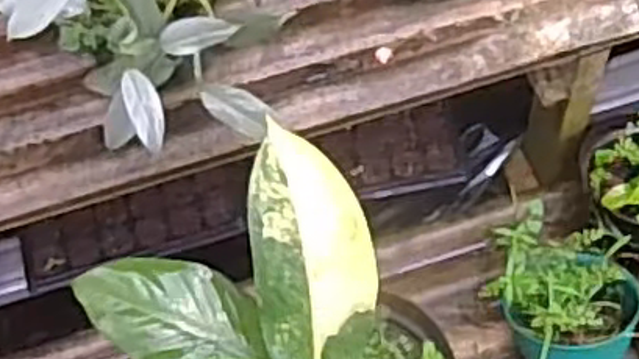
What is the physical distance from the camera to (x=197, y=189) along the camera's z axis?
1.270 meters

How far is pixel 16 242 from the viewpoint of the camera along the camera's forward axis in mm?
1264

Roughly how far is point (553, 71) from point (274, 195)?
0.437 m

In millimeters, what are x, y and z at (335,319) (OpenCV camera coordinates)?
(14, 119, 837)

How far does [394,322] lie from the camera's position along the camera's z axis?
1.060m

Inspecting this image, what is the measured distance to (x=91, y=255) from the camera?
4.039 feet

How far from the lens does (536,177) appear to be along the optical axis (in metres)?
1.319

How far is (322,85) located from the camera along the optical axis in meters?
1.010

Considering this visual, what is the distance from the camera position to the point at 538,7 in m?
1.063

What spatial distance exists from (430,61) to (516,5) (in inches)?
4.81

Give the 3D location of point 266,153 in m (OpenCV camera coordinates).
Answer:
(-0.043, -0.021, 0.805)

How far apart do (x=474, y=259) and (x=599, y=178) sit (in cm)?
18.8

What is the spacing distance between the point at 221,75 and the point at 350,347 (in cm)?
34.4

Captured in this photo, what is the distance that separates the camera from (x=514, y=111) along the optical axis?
128.9 cm

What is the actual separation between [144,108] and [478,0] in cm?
40.1

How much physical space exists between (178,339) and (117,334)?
0.178ft

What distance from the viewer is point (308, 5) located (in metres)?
1.086

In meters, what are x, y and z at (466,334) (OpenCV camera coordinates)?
(0.177, 0.187, 1.178)
